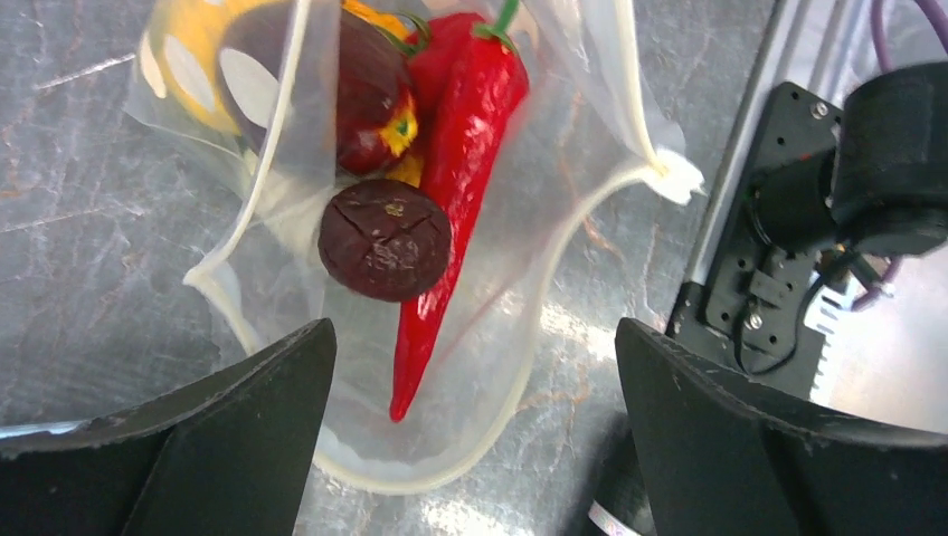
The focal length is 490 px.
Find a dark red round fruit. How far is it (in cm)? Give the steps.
Pixel: (386, 226)
Edges: (321, 223), (449, 255)
Span in the image = √((449 - 321)² + (255 - 223)²) = 132 px
True span ≈ 4.8 cm
Distance from the camera = focal length × true span / span in the image = 490 × 4.8 / 132 = 17.8 cm
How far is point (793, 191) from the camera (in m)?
0.30
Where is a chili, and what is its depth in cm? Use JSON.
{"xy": [489, 83], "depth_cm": 19.2}
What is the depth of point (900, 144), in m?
0.23
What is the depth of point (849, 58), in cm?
38.3
